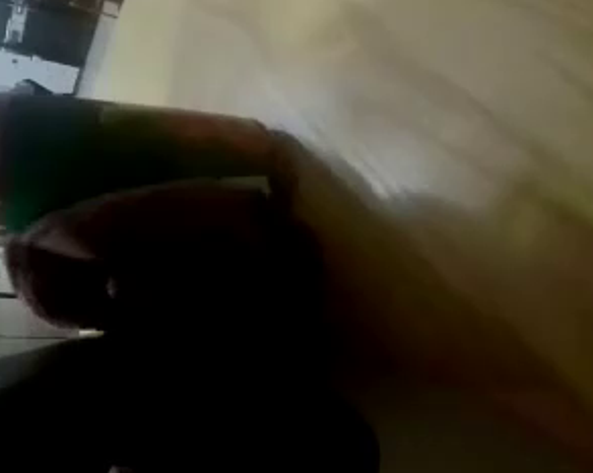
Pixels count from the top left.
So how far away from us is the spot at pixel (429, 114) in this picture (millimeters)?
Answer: Looks like 93mm.
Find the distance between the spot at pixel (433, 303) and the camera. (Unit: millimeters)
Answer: I'd estimate 95mm.
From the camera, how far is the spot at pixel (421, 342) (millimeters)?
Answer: The depth is 97mm.
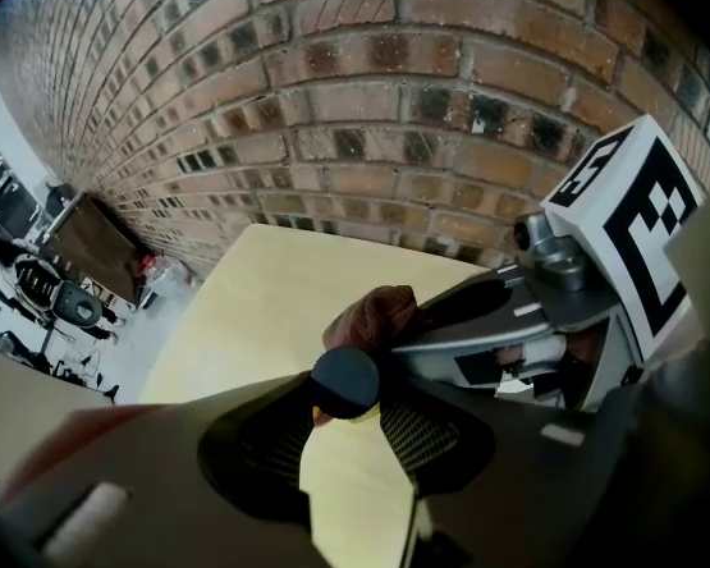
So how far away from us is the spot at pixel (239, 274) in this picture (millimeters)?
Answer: Looks like 380mm.
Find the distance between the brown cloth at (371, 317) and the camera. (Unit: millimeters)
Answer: I'd estimate 121mm.
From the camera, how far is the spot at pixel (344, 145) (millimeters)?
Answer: The depth is 250mm.
